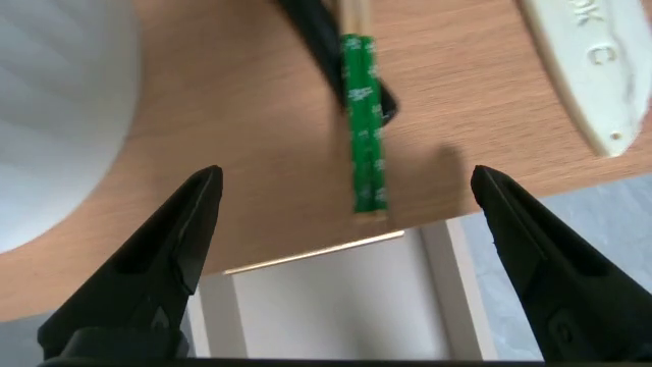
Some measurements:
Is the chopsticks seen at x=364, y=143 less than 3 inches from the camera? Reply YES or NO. NO
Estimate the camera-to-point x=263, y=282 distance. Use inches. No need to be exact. 22
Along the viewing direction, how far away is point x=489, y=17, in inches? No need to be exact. 6
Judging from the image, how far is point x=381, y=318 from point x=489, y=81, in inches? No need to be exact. 19
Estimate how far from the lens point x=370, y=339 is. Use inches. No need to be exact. 21
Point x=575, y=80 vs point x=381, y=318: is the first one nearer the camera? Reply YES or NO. YES
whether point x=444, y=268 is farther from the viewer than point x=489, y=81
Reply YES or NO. YES
